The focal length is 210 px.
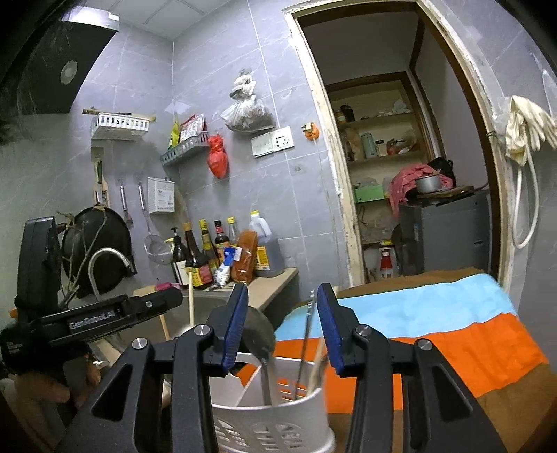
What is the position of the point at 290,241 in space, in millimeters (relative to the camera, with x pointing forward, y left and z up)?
(840, -38, -27)

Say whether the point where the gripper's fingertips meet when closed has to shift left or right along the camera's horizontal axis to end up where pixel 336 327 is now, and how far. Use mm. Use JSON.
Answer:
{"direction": "right", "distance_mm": 23}

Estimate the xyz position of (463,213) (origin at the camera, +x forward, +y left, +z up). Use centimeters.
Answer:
(83.1, -98.3, 11.5)

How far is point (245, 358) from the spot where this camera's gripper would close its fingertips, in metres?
0.122

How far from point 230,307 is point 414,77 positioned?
2240 mm

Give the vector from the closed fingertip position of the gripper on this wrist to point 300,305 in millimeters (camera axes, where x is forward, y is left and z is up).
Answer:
(395, -51, -143)

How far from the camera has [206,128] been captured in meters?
0.882

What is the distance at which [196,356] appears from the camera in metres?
0.065

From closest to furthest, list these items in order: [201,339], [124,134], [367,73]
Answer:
[201,339], [124,134], [367,73]

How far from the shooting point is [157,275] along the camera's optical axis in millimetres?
815

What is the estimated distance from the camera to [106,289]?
1.862ft

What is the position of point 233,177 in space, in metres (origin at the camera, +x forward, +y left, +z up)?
(0.879, 0.200, 0.243)

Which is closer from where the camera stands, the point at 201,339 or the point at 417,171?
the point at 201,339

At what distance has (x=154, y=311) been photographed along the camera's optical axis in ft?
0.453

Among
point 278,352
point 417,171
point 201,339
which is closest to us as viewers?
point 201,339

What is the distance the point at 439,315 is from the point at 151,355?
0.437 m

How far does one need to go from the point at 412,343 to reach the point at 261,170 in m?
0.763

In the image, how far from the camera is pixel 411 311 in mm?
348

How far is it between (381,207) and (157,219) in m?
1.815

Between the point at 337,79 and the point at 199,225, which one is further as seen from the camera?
the point at 337,79

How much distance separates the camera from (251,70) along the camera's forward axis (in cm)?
74.1

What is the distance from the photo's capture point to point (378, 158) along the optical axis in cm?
174.1

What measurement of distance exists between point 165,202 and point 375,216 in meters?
1.751

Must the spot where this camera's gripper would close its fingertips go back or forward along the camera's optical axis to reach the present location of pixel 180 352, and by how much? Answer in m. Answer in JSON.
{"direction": "back", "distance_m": 0.063}

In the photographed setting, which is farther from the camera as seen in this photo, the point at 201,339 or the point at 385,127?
the point at 385,127

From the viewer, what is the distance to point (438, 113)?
3.773 feet

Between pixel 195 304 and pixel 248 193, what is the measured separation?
0.491 m
